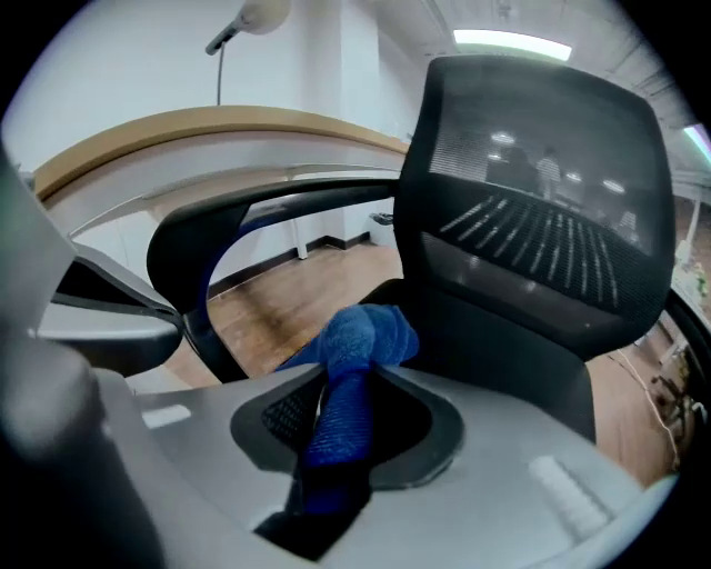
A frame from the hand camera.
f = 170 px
In this image, the depth of pixel (497, 369) is roughly 7 in.
The camera is separated from pixel (267, 351) by 28 in.
Pixel (497, 369) and pixel (457, 373) are 3 in apart.
